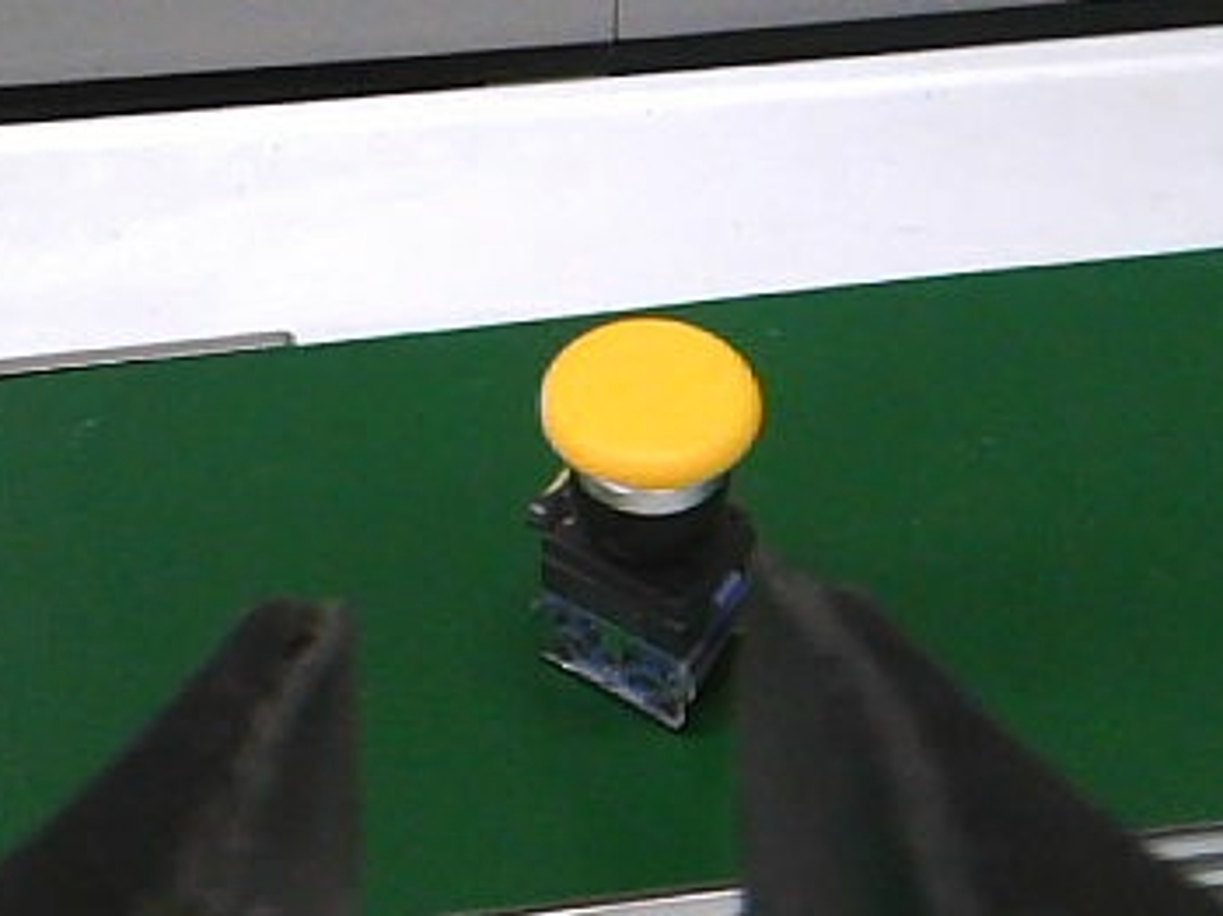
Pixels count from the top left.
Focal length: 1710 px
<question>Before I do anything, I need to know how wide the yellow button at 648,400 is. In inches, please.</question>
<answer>1.5</answer>
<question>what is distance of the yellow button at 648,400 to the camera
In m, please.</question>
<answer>0.294</answer>
